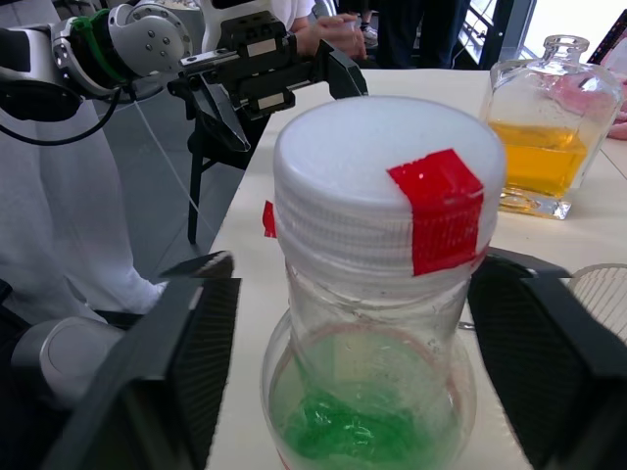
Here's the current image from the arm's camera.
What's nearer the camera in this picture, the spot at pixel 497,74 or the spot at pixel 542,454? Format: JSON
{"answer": "spot at pixel 542,454"}

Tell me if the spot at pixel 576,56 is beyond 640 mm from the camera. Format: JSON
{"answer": false}

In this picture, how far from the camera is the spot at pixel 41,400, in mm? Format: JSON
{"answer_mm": 350}

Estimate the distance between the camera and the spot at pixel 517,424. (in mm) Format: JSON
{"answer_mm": 74}

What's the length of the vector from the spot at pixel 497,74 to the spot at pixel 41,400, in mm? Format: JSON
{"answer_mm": 494}

